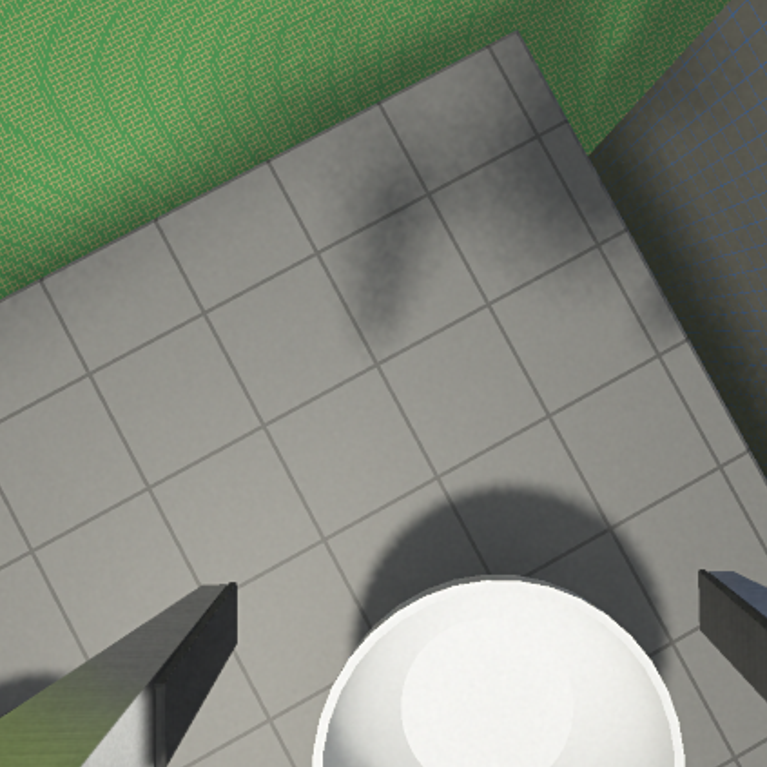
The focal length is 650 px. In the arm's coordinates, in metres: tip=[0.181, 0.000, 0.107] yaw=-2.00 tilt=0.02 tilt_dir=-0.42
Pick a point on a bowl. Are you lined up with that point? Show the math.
Bowl: pixel (497, 704)
Spot straight below the gripper: (447, 487)
Offset right in the image ≈ 0.018 m
Offset up in the image ≈ -0.080 m
Image right, in the arm's axes = (cos(yaw), sin(yaw)) = (cos(-2.00), sin(-2.00)) = (-0.416, -0.909)
Image up, in the arm's axes = (-sin(yaw), cos(yaw)) = (0.909, -0.416)
Move = offset right × image right + offset up × image up = 0.018 × (-0.416, -0.909) + (-0.080) × (0.909, -0.416) = (-0.080, 0.017) m
Goal = tip + move = (0.181, 0.000) + (-0.080, 0.017) = (0.101, 0.017) m
Distance to move = √((-0.080)² + 0.017²) = 0.082 m
Lined up (within 0.02 m)? 0.082 ≥ 0.02, so no
